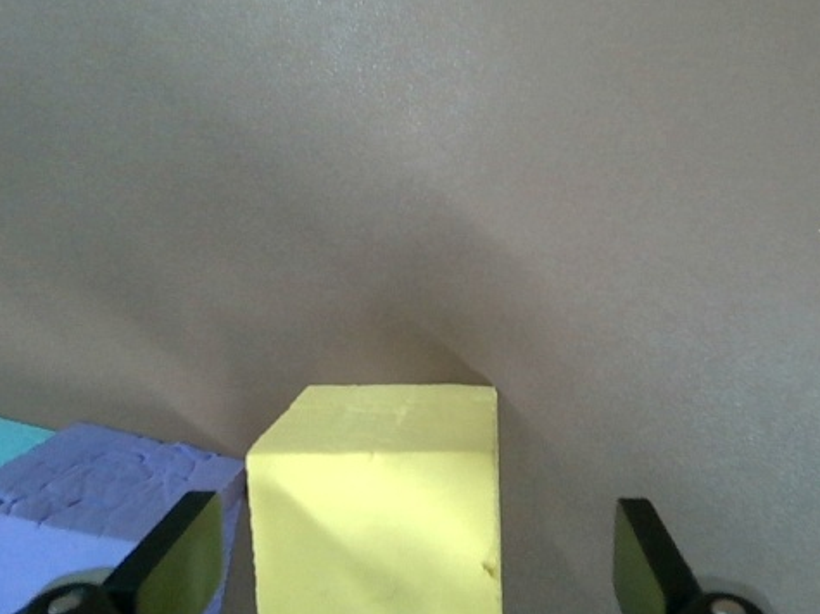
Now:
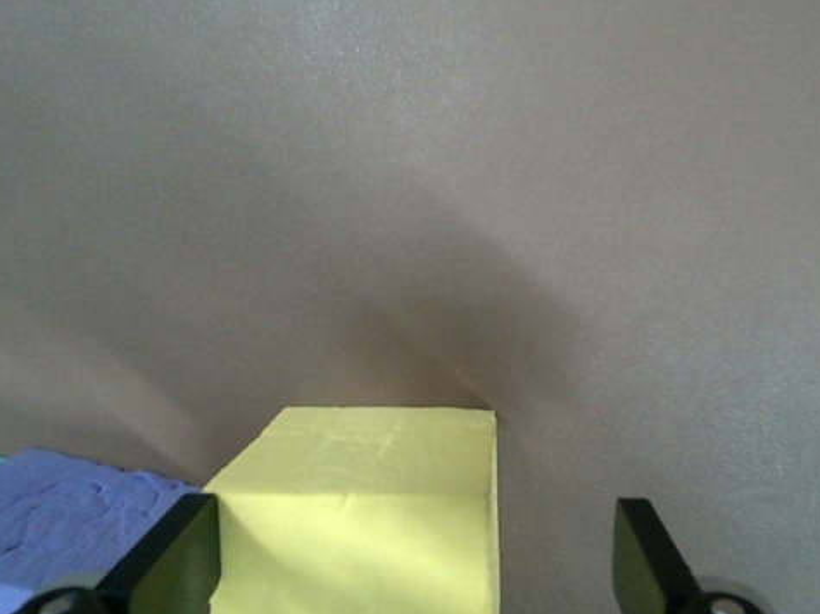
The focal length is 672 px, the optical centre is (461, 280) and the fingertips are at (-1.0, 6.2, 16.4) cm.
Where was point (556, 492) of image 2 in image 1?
[552, 461]
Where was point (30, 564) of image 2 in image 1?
[91, 516]
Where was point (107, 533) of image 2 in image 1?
[154, 494]
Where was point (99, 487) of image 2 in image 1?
[142, 456]
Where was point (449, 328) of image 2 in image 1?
[455, 314]
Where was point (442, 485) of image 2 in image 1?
[454, 444]
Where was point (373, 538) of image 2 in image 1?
[396, 490]
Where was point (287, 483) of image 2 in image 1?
[319, 445]
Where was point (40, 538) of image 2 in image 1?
[97, 496]
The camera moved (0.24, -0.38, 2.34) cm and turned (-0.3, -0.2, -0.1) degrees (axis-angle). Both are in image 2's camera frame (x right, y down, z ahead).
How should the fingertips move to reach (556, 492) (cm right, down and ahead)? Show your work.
In image 1: (552, 461)
Lens distortion: small
With the camera's turn undone = (552, 461) rotated by (0.3, 0.2, 0.1) degrees = (554, 457)
Disparity in y = 457 - 492 = -35 px
Pixels from centre = 457 - 280 = 177 px
Depth = (focal length × move down - pixels from centre × move ahead) / disparity = (672 × (-0.38) - 177 × 2.34) / (-35) = (-255.36 - 414.18) / (-35) = -669.54 / (-35) = 19.1 cm
Right of the camera = (x - centre x) × depth / focal length = (556 - 461) × 19.1 / 672 = 2.7 cm
Down from the camera = (y - centre y) × depth / focal length = (492 - 280) × 19.1 / 672 = 6.0 cm
Offset = (right, down, depth) - fingertips = (2.7, 6.0, 19.1) - (-1.0, 6.2, 16.4) = (3.7, -0.2, 2.7) cm
Between the fingers? no
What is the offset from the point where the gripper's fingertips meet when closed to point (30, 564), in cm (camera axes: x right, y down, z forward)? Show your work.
In image 1: (91, 516)
Lens distortion: small
With the camera's turn undone = (91, 516) rotated by (0.3, 0.2, 0.1) degrees = (94, 511)
Disparity in x = 94 - 30 = 64 px
Pixels from centre = 94 - 461 = -367 px
Depth = (focal length × move right - pixels from centre × move ahead) / disparity = (672 × 0.24 - (-367) × 2.34) / 64 = (161.28 - (-858.78)) / 64 = 1020.06 / 64 = 15.9 cm
Right of the camera = (x - centre x) × depth / focal length = (30 - 461) × 15.9 / 672 = -10.2 cm
Down from the camera = (y - centre y) × depth / focal length = (564 - 280) × 15.9 / 672 = 6.7 cm
Offset = (right, down, depth) - fingertips = (-10.2, 6.7, 15.9) - (-1.0, 6.2, 16.4) = (-9.2, 0.5, -0.5) cm
Between the fingers? no
